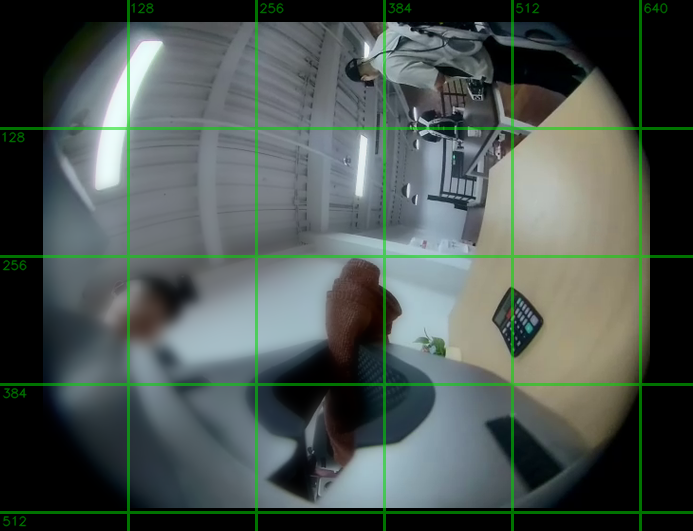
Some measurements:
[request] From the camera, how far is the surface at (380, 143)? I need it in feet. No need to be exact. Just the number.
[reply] 11
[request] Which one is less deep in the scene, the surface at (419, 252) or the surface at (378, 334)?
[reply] surface at (378, 334)
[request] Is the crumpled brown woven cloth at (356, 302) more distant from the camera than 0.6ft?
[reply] no
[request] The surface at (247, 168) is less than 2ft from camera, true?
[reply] no
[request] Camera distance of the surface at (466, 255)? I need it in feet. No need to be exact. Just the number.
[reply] 5
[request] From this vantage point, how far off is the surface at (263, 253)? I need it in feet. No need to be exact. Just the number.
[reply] 6
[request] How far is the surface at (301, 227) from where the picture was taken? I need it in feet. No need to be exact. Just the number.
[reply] 8
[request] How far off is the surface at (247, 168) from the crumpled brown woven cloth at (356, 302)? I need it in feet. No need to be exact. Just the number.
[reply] 7
